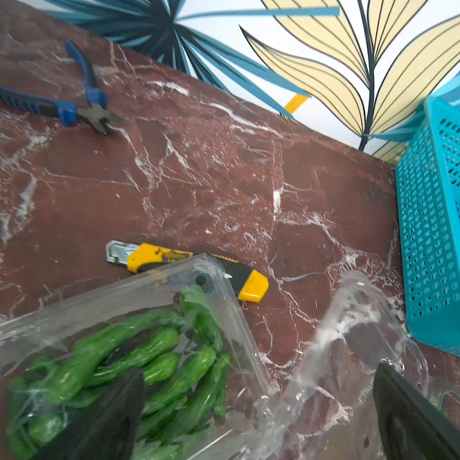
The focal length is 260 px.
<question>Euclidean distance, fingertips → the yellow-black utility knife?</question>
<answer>18 cm.</answer>
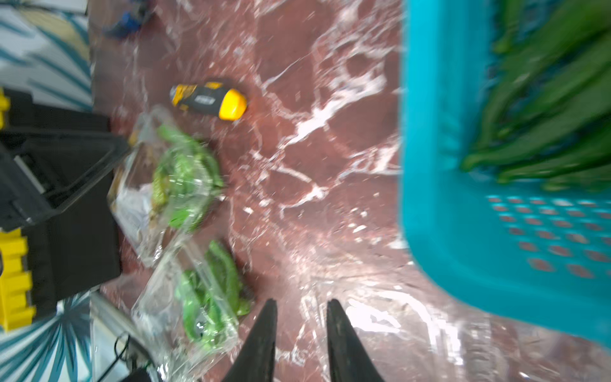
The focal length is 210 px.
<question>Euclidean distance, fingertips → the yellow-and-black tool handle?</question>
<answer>26 cm.</answer>
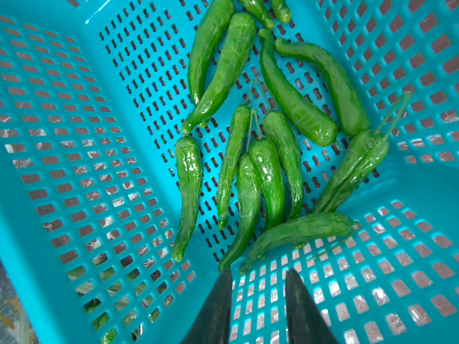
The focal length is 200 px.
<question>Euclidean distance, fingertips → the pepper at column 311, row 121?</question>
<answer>11 cm.</answer>
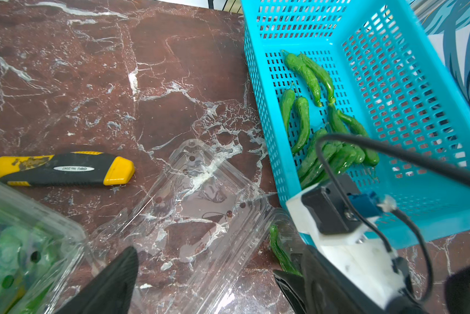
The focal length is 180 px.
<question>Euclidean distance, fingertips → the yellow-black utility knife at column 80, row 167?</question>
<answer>19 cm.</answer>
